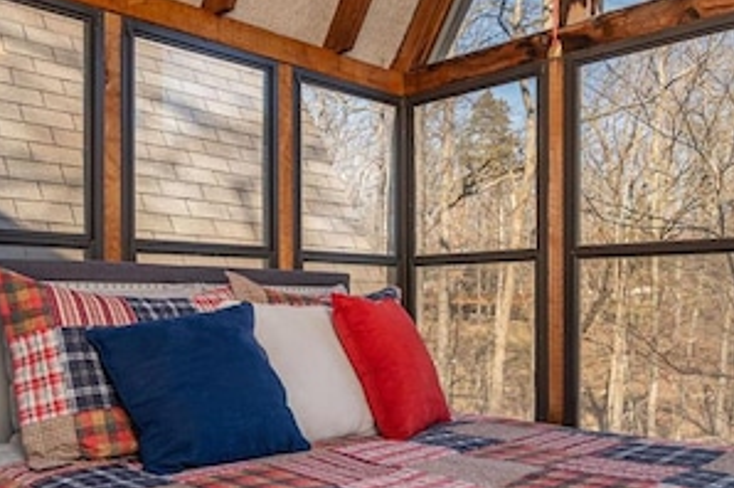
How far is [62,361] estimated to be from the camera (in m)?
1.86

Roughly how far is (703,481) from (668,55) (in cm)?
208

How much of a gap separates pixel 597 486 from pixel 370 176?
2448 millimetres

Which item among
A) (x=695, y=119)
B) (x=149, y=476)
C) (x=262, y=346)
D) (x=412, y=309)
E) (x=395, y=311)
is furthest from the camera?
(x=412, y=309)

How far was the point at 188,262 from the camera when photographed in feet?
10.1

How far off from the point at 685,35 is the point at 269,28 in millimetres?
1671

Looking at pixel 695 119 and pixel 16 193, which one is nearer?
pixel 16 193

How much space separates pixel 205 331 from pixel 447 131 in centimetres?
227

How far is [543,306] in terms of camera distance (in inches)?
137

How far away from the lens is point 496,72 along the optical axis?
12.3 feet

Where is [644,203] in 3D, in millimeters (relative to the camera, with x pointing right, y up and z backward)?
(1109, 149, -3337)

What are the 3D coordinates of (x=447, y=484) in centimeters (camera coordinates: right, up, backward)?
(17, -53, -167)

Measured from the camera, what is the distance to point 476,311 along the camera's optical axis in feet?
12.3

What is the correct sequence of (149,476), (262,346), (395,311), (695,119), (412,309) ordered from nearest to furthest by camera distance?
(149,476), (262,346), (395,311), (695,119), (412,309)

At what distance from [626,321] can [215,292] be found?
5.79 ft

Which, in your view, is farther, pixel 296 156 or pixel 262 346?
pixel 296 156

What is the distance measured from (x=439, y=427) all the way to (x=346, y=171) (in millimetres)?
1630

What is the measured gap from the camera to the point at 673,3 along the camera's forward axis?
328 cm

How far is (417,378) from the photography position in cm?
247

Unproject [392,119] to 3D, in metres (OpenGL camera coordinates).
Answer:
(0.11, 0.62, -4.06)

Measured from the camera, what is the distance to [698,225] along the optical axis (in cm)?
320

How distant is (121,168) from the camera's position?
281 cm

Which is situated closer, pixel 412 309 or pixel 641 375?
pixel 641 375
